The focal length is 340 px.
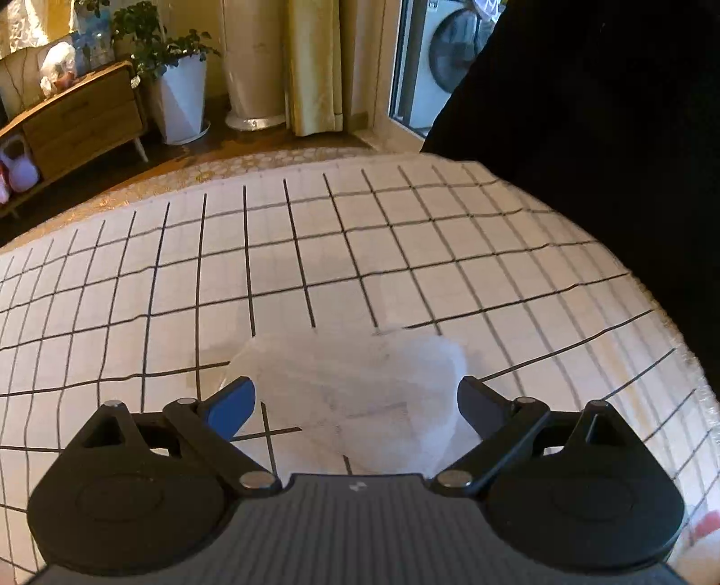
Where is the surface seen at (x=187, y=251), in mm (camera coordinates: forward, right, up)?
(242, -133, 38)

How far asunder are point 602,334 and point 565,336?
42mm

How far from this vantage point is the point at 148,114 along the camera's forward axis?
1062 millimetres

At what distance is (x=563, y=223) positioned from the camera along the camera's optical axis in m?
0.296

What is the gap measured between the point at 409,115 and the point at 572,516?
1508 millimetres

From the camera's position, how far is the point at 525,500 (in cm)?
4.6

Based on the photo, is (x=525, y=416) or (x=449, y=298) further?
(x=449, y=298)

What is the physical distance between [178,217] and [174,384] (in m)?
0.159

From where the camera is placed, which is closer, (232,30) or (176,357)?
(176,357)

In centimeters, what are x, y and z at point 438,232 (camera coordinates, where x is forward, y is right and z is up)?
(26.7, 6.7, 5.5)

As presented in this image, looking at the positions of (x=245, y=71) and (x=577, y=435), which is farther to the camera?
(x=245, y=71)

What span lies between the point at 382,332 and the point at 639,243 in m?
0.301

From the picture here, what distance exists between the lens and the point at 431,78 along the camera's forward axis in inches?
47.11

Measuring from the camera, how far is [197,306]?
213mm

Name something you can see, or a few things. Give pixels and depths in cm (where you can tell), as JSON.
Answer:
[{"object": "translucent white pouch", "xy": [355, 392], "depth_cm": 18.4}, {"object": "potted plant", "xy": [181, 90], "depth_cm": 100.7}, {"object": "checked cloth", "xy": [181, 279], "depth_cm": 22.5}, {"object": "wooden cabinet", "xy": [81, 122]}]

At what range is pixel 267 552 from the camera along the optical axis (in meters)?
0.038

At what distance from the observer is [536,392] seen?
18.7cm

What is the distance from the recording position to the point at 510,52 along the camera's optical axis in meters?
0.325
